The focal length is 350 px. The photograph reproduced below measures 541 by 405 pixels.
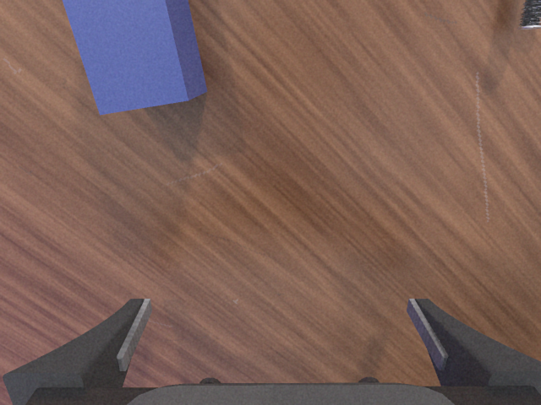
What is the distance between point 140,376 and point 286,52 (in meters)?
0.147

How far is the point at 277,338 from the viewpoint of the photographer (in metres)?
0.151

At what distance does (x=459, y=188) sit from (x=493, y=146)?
0.017 metres

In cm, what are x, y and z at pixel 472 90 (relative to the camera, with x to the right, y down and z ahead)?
(6.5, -3.6, 11.4)

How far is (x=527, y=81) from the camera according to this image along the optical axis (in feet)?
0.369

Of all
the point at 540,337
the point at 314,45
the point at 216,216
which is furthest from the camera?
the point at 540,337

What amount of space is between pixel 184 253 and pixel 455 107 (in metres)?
0.107

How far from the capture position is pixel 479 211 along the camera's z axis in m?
0.129

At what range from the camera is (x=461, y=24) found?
4.19 inches

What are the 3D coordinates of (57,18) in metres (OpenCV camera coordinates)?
(-0.063, -0.055, 0.105)

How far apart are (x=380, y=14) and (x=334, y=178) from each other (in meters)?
0.052

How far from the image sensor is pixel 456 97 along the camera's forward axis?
0.114 m

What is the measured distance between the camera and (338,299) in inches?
5.64

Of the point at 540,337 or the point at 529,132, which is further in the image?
the point at 540,337

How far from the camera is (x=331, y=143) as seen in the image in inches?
4.71

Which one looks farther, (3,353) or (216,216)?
(3,353)

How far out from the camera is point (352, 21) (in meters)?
0.106

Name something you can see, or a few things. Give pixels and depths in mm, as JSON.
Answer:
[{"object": "block", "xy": [137, 51], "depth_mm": 82}]
